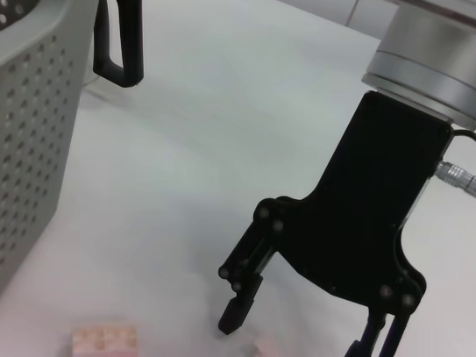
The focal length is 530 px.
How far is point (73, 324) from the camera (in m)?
0.28
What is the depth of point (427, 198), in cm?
46.3
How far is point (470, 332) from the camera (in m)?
0.35
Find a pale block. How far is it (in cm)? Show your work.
Location: (103, 342)
Edges: (71, 339), (137, 339)
Apparent size = 137 - 71 = 66 px
Actual size ≈ 3.1 cm
Depth = focal length * actual size / apparent size = 530 * 3.1 / 66 = 24.9 cm
